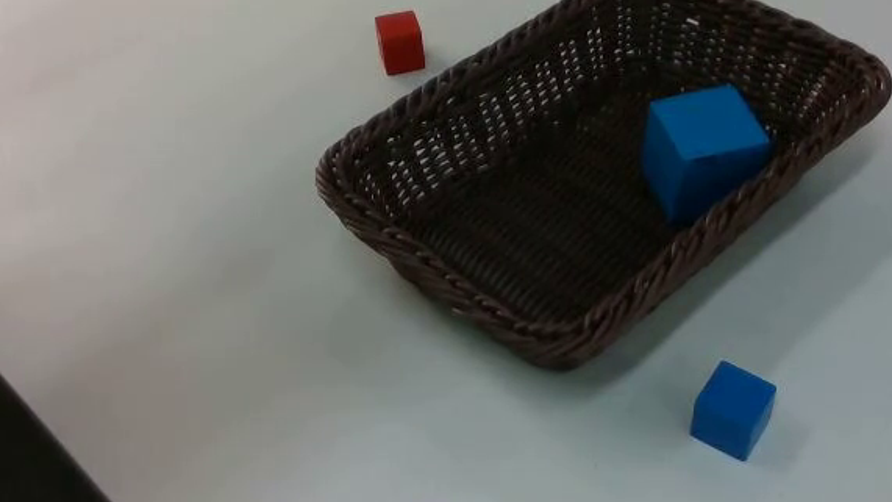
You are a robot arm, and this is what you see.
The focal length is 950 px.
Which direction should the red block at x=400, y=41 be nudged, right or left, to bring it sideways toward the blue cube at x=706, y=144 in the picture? right
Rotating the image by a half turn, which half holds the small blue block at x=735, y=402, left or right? left
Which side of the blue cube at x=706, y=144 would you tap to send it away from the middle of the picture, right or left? left
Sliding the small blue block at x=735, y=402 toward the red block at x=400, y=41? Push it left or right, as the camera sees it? left
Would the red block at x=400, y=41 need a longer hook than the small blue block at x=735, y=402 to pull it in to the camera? yes
